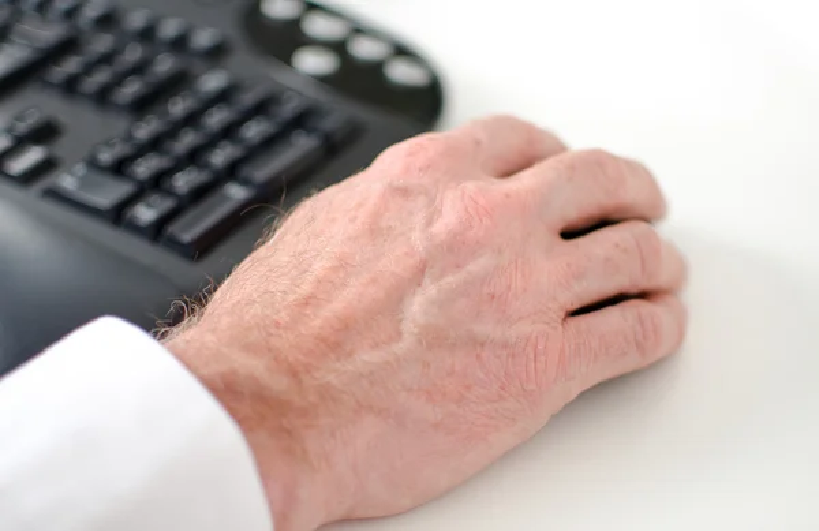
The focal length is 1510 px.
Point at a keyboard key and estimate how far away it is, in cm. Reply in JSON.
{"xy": [209, 220], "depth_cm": 50.0}
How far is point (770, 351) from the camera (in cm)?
48.5
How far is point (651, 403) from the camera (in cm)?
47.0
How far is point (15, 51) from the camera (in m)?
0.573
